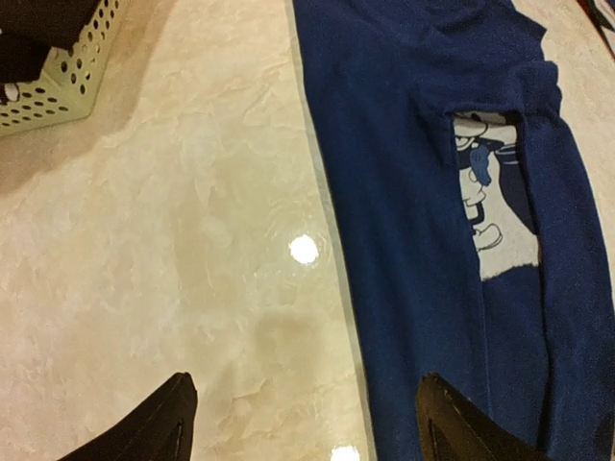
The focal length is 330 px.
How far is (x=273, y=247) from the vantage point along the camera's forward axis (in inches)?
8.03

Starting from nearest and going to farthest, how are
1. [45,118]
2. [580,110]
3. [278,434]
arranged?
[278,434] → [45,118] → [580,110]

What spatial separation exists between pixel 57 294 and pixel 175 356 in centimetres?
10.6

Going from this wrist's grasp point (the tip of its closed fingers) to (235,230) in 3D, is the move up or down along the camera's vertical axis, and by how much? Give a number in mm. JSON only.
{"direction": "up", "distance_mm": 49}

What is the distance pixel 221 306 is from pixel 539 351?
0.752ft

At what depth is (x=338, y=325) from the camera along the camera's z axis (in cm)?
19.5

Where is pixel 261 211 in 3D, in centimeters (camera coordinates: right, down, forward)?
(-2.8, -0.9, 20.9)

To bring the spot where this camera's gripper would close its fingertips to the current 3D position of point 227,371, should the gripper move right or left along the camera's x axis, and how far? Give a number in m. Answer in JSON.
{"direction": "left", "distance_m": 0.049}

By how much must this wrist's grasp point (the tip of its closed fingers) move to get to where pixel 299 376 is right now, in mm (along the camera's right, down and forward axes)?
(-4, 40, 95)

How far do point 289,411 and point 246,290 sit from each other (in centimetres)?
8.2

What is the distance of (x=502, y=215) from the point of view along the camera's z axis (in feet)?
0.695

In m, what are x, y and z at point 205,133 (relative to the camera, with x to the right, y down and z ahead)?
(-0.071, -0.066, 0.219)

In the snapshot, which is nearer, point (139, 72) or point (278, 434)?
point (278, 434)

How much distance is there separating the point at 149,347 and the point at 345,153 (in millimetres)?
182

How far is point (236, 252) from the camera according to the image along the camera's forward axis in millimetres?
203

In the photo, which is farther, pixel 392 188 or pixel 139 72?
pixel 139 72

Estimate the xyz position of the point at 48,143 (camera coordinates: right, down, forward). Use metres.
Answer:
(-0.221, -0.071, 0.216)

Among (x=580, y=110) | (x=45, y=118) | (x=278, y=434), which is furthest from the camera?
(x=580, y=110)

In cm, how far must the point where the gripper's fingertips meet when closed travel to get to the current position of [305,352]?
10.1

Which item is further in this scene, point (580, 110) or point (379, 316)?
point (580, 110)

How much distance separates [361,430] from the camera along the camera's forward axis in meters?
0.180

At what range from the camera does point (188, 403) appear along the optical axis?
8.8 centimetres

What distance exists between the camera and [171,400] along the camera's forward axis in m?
0.076

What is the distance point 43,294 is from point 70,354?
0.051 meters

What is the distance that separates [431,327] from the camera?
0.625 ft

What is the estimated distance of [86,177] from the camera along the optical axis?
8.30 inches

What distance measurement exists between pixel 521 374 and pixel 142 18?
1.452 feet
